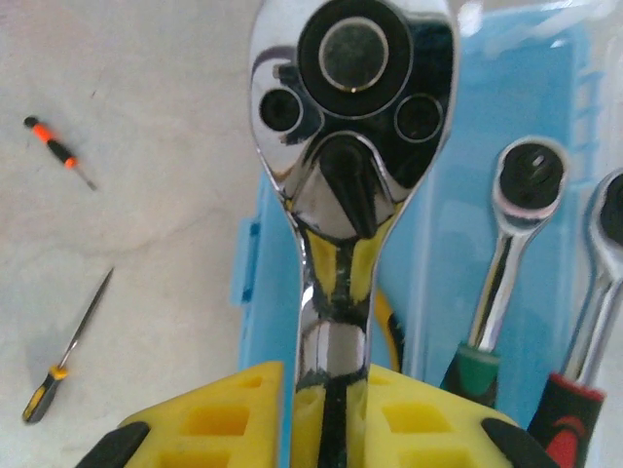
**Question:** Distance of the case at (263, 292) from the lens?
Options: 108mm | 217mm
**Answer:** 217mm

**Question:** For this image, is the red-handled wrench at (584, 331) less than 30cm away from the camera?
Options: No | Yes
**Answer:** Yes

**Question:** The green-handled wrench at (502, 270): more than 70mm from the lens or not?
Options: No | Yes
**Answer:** Yes

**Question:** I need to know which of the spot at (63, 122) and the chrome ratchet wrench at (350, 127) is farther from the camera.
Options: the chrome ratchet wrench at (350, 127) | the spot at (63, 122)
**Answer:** the spot at (63, 122)

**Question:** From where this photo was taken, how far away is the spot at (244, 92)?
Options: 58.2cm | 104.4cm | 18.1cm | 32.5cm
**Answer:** 32.5cm

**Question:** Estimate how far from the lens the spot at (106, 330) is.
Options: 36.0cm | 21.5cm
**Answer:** 36.0cm

